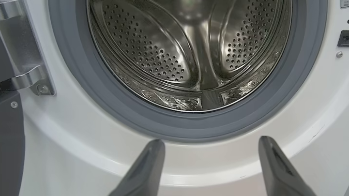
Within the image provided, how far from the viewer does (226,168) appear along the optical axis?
0.375 meters

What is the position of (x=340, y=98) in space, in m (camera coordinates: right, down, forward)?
(0.233, 0.001, 0.298)

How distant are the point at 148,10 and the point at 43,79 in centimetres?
30.0

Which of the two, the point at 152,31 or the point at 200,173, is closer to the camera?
the point at 200,173

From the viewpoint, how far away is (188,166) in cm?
37.5

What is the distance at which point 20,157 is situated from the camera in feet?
0.918

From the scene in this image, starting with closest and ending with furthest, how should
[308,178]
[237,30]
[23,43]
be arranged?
[23,43] → [308,178] → [237,30]

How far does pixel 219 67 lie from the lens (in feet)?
1.875

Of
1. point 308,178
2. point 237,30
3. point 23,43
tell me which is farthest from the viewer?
point 237,30

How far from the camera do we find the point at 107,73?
0.325m

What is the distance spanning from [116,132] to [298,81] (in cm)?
25.8

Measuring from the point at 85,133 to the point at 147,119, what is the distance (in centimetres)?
8.4

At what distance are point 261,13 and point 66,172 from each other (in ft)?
1.531

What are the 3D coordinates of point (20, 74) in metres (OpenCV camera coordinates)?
(-0.158, -0.024, 0.274)

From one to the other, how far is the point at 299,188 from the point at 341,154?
365mm

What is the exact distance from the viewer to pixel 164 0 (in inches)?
20.44

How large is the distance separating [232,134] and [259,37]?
27.2 centimetres

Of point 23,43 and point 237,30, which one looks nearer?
point 23,43

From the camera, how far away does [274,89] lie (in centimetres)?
31.6

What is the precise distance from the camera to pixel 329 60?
280 mm

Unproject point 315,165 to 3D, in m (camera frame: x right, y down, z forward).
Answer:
(0.230, 0.112, 0.352)

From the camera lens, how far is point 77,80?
0.306 metres

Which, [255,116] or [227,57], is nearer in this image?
[255,116]
